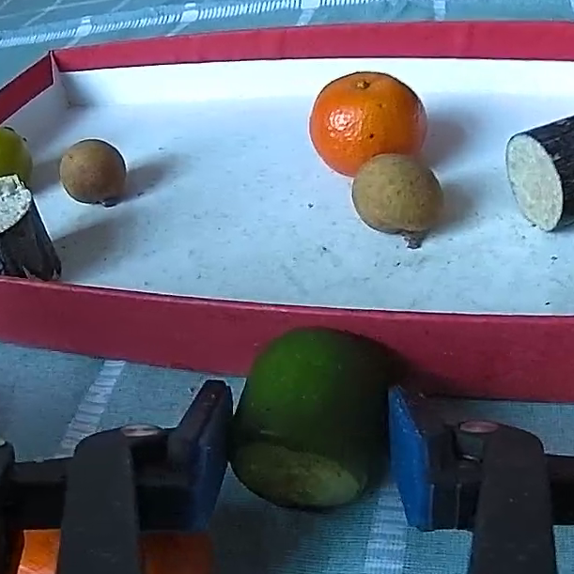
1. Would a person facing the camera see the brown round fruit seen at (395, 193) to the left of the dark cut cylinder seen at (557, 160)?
No
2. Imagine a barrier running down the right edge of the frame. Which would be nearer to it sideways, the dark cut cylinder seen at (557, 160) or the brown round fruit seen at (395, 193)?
The dark cut cylinder
